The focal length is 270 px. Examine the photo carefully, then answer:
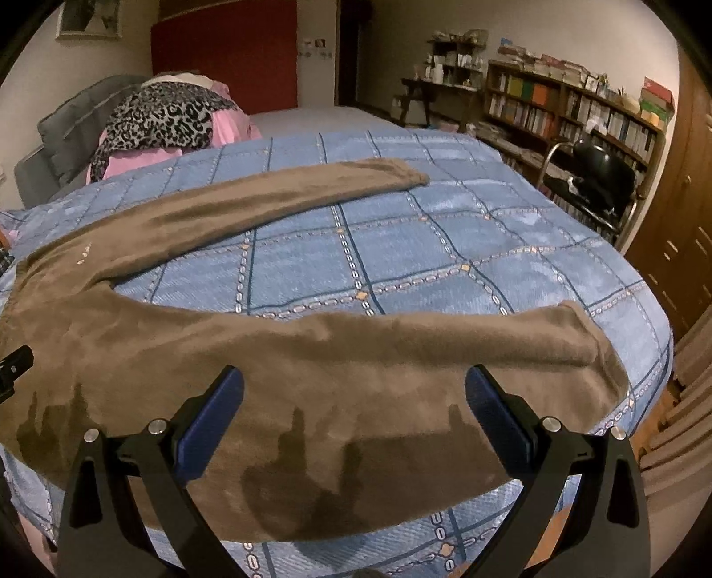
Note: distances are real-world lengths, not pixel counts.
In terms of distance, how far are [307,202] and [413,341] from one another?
0.296 metres

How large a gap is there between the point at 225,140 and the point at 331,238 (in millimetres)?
894

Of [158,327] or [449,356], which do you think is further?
[158,327]

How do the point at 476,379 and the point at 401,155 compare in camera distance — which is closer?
the point at 476,379

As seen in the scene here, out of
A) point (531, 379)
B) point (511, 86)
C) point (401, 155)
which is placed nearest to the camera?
point (531, 379)

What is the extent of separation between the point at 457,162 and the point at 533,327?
1.798 feet

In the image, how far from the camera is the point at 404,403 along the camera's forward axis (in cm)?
18.1

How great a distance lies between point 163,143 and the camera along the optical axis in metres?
0.769

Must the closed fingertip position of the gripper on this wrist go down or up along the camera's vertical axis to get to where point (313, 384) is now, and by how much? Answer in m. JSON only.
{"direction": "down", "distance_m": 0.031}

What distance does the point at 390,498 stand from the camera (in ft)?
0.448

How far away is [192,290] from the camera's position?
286 mm

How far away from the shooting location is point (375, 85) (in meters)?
3.335

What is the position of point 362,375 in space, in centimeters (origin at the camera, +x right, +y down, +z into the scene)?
(0.7, 6.1, 19.6)

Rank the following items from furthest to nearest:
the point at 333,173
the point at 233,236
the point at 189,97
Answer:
the point at 189,97 → the point at 333,173 → the point at 233,236

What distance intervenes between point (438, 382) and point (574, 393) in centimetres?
13.4

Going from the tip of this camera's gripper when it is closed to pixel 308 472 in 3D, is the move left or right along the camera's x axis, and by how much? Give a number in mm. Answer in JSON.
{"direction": "left", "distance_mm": 29}

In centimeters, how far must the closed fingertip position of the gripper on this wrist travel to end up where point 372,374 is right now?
7.2

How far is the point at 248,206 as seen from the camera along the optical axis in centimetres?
39.9

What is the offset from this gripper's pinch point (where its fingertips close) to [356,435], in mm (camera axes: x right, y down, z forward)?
(2, 59, 37)

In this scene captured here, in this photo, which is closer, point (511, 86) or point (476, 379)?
point (476, 379)

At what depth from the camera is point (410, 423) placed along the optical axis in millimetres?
171

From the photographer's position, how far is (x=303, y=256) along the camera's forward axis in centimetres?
33.5

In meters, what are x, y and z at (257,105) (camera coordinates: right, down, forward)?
(-1.156, -2.284, 2.634)

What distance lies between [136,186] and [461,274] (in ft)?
2.452

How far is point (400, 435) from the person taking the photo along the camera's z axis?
16.5cm

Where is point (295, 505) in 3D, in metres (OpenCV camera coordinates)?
(-0.036, 0.135, 0.132)

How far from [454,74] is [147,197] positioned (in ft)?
10.330
